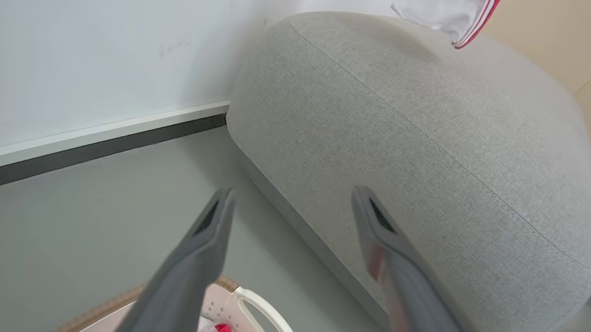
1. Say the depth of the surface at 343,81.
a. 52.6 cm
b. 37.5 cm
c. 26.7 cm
b
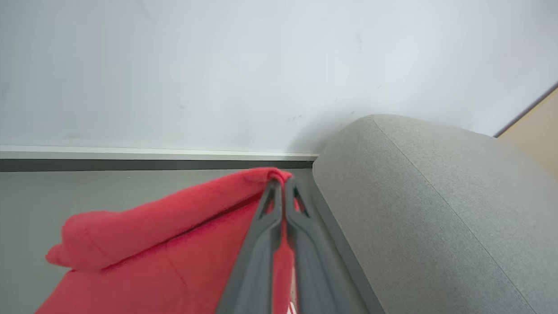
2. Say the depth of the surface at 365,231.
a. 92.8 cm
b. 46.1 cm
b
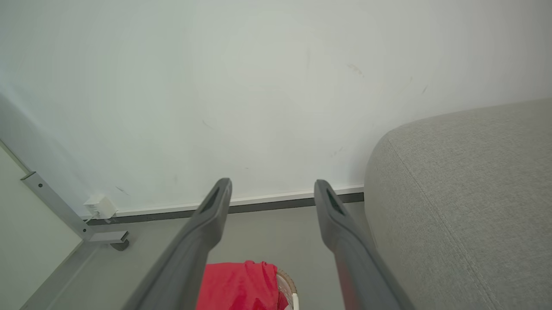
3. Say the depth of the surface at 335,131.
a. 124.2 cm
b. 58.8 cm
b
